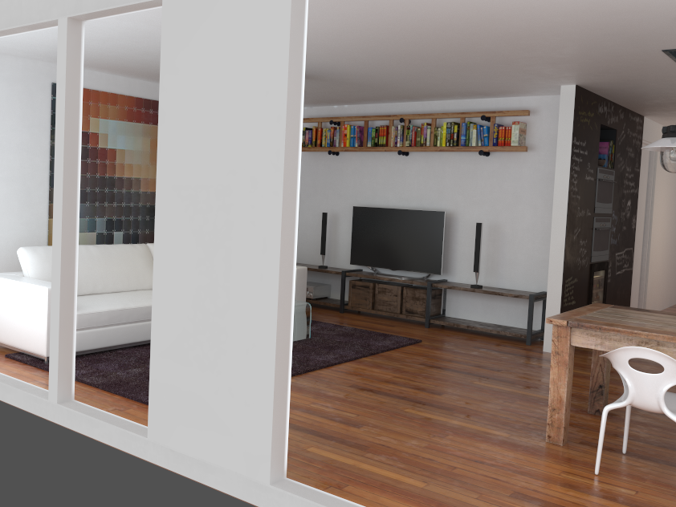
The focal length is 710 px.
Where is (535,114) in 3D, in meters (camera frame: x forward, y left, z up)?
(7.35, -2.04, 1.43)

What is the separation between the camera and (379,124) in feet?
27.8

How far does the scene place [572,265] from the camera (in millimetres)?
6871

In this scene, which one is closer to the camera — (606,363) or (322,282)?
(606,363)

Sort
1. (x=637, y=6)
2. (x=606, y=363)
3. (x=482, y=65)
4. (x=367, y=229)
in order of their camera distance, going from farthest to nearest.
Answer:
(x=367, y=229) → (x=482, y=65) → (x=606, y=363) → (x=637, y=6)

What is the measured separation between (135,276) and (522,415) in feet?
12.1

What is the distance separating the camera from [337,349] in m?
6.34

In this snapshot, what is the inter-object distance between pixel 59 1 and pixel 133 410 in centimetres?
244

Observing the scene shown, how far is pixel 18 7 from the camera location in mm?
4181

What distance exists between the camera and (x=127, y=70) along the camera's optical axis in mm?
6904

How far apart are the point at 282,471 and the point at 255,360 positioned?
49 cm

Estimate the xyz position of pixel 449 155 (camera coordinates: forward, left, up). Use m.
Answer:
(7.95, -1.25, 1.10)

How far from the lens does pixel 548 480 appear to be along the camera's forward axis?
364cm

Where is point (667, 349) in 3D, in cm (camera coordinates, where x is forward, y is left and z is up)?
(382, -174, -51)

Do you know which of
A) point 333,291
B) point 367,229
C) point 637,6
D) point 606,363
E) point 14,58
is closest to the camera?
point 637,6

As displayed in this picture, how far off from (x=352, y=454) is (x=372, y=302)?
4.45m

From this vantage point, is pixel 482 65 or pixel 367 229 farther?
pixel 367 229

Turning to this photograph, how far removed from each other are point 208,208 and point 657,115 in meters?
7.00

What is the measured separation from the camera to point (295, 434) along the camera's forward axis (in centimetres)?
411

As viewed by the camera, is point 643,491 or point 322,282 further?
point 322,282

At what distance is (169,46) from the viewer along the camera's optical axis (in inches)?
128

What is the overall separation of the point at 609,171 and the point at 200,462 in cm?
579

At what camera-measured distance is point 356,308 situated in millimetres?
8347
